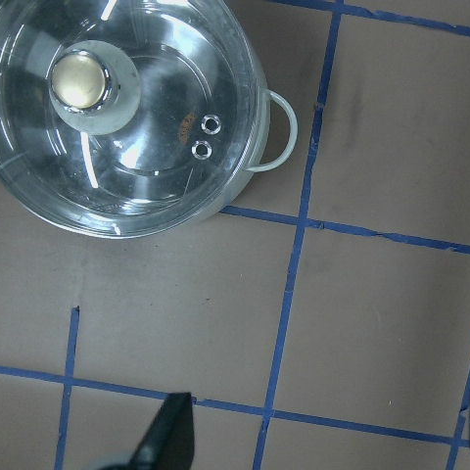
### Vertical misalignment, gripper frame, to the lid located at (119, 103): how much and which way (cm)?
13.5 centimetres up

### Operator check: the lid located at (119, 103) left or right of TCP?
left

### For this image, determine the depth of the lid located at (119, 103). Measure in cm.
33.6 centimetres

